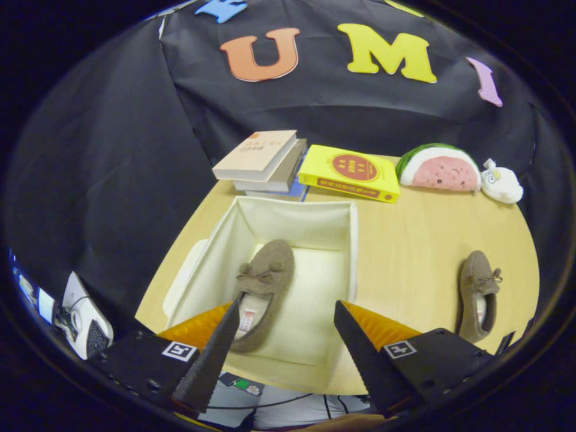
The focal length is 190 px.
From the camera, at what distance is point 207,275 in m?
0.24

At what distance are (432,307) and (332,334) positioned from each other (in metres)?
0.20

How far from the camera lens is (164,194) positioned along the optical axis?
2.534 feet

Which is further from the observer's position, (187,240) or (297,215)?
(187,240)

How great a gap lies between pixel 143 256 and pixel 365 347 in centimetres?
97.8

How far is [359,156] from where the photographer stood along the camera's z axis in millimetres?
542

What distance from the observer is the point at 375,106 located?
577mm

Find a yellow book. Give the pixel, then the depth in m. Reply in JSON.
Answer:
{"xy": [349, 173], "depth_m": 0.480}

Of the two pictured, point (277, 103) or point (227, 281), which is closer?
point (227, 281)

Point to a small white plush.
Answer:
(501, 183)

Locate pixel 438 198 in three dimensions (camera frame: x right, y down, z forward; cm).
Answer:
(45.0, -6.4, 44.5)

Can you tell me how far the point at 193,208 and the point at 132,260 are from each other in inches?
17.92

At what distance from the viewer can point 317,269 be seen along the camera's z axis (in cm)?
34.0

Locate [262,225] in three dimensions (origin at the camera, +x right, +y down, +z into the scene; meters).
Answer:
(-0.045, 0.020, 0.341)

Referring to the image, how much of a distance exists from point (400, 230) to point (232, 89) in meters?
0.87

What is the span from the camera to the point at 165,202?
78.8cm

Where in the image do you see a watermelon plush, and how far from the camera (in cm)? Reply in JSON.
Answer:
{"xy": [439, 168], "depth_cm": 40.5}

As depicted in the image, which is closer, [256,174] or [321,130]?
[256,174]

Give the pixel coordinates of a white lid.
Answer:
(179, 281)

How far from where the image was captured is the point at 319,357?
0.21 meters

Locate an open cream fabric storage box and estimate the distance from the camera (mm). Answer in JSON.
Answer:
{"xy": [296, 213], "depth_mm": 290}

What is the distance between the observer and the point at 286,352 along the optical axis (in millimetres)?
228
